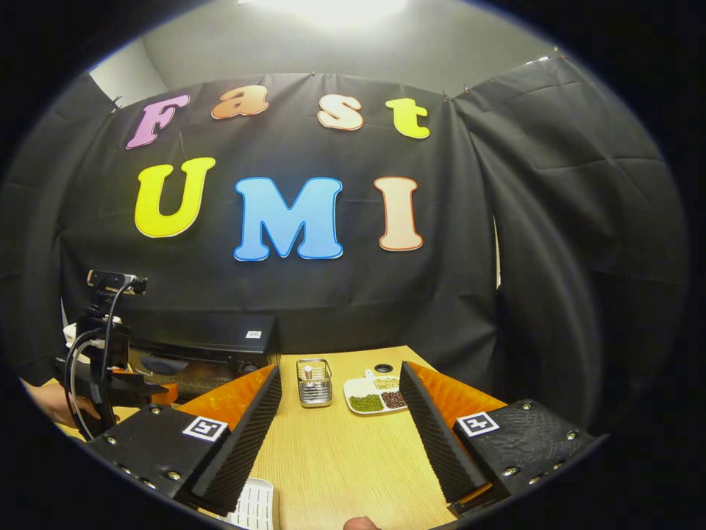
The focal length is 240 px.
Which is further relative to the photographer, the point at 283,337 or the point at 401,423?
the point at 283,337

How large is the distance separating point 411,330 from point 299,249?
18.83 inches

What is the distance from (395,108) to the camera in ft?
2.53

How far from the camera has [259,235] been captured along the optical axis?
2.169ft

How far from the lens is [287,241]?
0.68 metres

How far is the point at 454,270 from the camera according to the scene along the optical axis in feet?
2.59

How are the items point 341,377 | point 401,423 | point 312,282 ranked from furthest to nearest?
point 312,282 > point 341,377 > point 401,423

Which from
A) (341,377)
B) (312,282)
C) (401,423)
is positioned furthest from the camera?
(312,282)

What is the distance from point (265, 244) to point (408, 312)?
52.3 centimetres

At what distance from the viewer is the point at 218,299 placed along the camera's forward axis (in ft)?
2.10

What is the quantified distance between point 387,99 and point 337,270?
2.770 ft

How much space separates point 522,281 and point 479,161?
56.4 cm

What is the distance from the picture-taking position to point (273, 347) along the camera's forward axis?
455 mm

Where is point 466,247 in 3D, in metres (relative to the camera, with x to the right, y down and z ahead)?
(0.414, -0.072, 0.791)

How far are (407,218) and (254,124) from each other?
662mm

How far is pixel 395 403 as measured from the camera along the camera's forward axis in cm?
41.5

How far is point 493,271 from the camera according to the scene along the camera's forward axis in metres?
0.79

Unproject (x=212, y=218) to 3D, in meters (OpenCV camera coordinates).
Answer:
(-0.435, -0.169, 0.631)

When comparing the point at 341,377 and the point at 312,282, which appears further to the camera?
the point at 312,282

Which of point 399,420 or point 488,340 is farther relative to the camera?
point 488,340

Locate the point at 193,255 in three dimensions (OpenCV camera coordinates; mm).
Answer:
(-498, -36, 619)

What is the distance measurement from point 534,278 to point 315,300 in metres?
0.74

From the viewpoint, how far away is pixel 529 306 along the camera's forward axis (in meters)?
0.64
